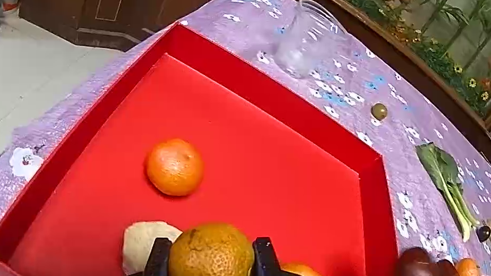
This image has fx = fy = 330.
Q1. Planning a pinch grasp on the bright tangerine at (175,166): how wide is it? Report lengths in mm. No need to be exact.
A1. 35 mm.

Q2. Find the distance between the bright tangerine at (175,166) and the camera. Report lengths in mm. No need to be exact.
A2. 180 mm.

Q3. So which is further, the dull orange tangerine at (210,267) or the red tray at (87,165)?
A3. The red tray.

